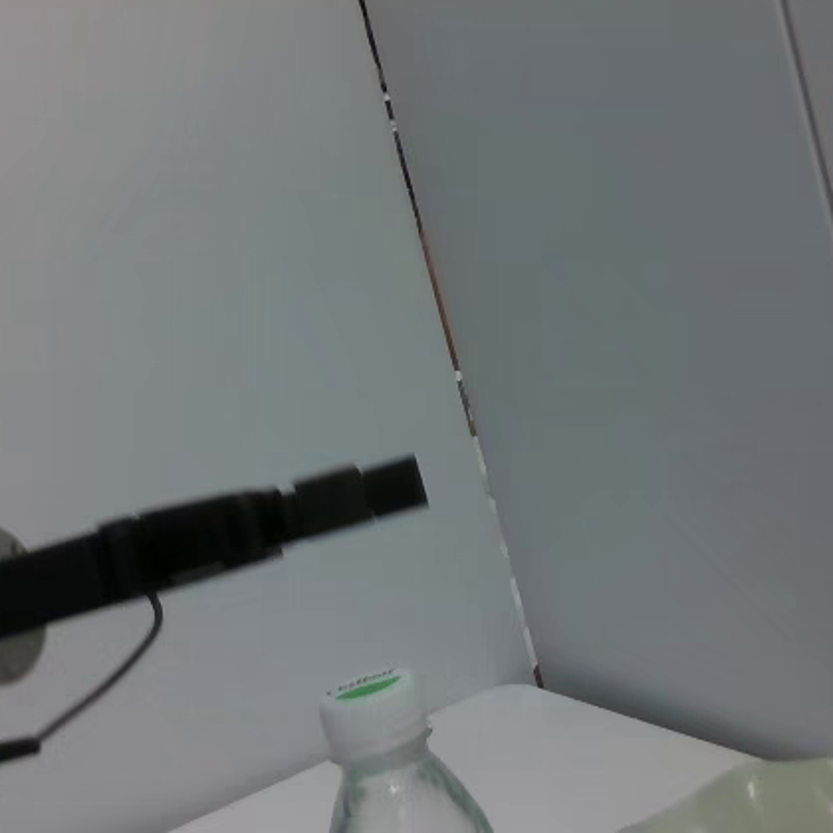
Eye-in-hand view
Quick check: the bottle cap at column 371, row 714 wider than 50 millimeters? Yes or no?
no
